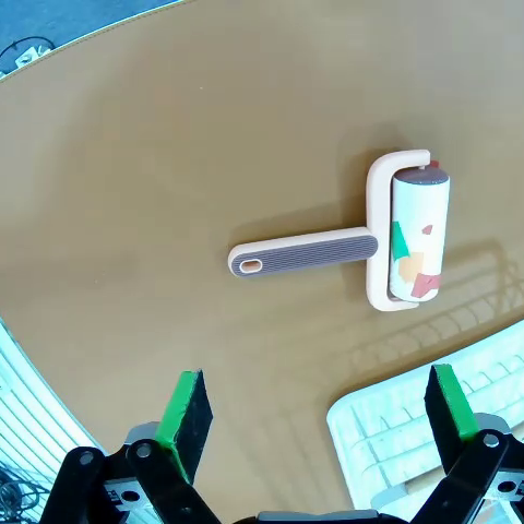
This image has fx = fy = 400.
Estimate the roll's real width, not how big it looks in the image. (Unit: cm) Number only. 4.2
